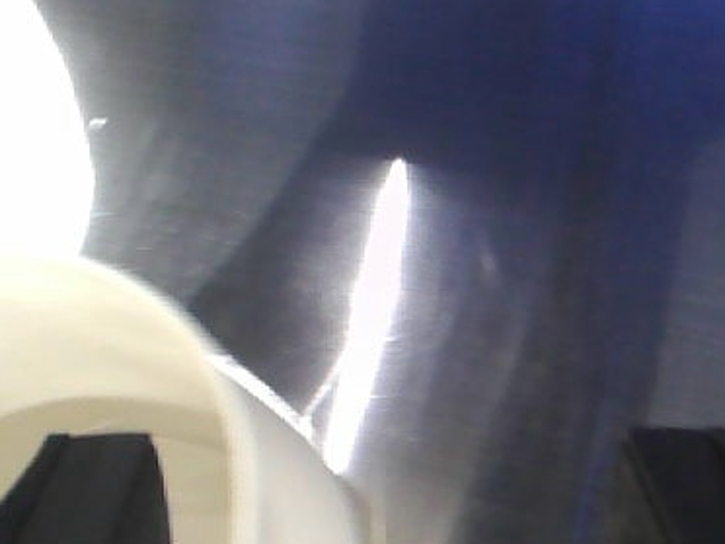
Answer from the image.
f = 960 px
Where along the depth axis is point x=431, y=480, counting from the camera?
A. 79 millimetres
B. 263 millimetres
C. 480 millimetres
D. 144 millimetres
B.
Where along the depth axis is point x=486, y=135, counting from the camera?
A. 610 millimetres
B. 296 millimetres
B.
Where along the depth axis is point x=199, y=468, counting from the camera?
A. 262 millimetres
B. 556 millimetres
A.
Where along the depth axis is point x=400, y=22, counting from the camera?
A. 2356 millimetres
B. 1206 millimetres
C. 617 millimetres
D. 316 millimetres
D.
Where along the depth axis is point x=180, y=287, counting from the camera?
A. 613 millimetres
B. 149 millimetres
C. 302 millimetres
C.
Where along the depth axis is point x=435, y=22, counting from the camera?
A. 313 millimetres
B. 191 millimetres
A.
